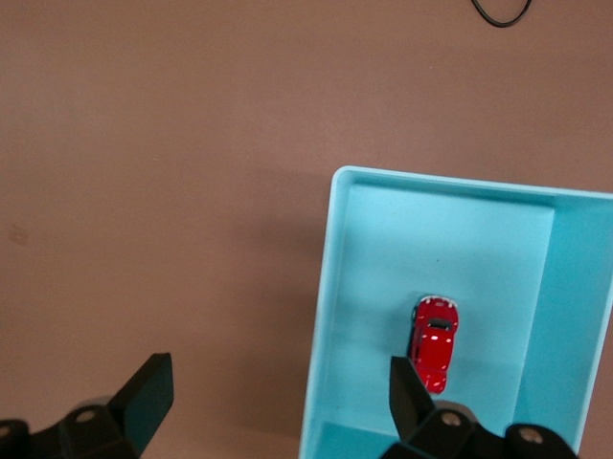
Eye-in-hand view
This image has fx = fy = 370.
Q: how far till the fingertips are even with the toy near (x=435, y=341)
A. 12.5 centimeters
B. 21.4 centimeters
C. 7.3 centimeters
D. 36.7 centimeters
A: B.
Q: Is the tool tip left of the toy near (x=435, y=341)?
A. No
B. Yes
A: B.
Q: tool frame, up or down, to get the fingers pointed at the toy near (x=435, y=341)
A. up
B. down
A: B.
